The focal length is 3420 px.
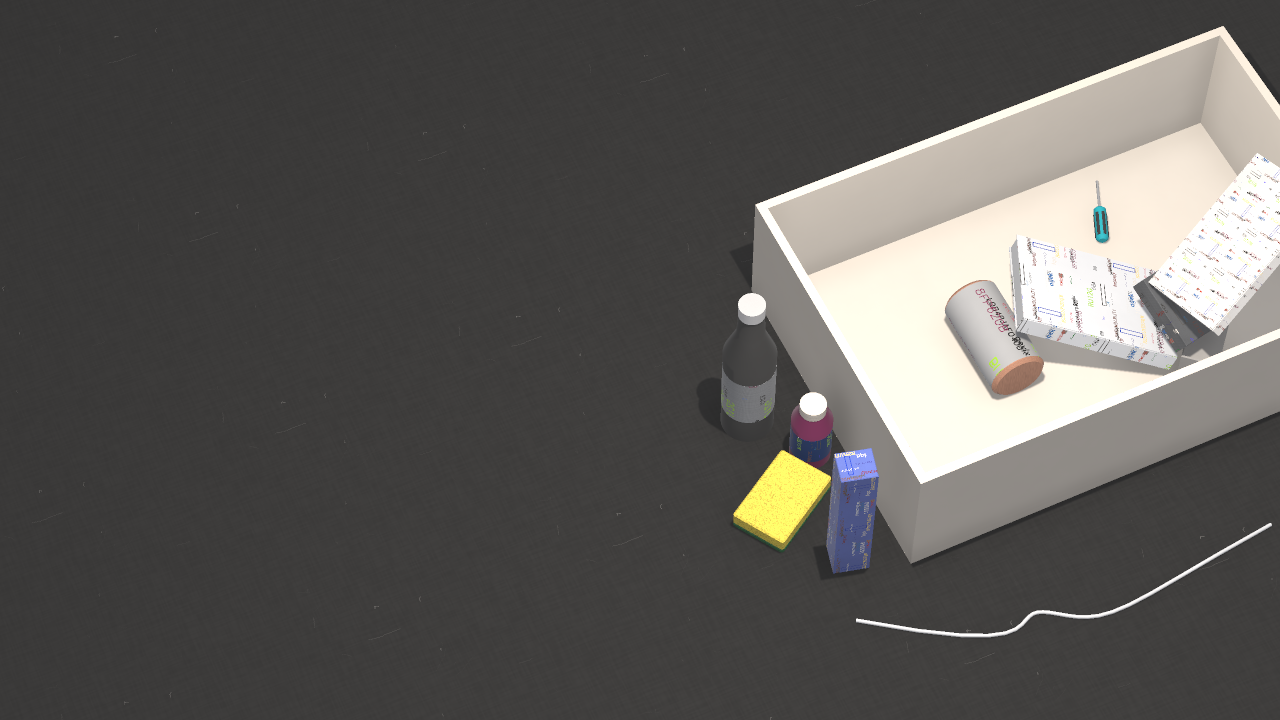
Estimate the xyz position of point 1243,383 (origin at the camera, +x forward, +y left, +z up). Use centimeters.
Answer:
(376.0, -66.4, -2.6)

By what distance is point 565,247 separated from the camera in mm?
3984

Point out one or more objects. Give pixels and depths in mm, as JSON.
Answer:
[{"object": "book", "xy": [1227, 249], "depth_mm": 3752}, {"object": "box", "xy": [852, 510], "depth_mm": 3636}]

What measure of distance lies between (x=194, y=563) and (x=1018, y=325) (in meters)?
0.950

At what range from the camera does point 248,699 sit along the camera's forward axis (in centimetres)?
366.4

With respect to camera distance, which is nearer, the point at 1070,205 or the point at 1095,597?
the point at 1095,597

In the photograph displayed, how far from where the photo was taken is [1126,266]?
3.917 meters

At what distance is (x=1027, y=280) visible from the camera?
151.33 inches

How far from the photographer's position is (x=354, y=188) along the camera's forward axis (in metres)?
4.032

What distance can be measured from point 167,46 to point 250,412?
0.541m

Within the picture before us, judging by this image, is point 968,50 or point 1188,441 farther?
point 968,50

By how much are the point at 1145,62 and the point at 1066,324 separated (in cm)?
33.2

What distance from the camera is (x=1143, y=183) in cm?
402.8

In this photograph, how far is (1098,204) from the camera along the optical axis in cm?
400.1

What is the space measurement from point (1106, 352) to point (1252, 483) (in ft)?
0.714

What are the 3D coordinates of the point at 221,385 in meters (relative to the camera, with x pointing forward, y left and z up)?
(3.882, 0.475, -0.029)

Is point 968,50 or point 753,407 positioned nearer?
point 753,407

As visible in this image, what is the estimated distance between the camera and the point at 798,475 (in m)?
3.786
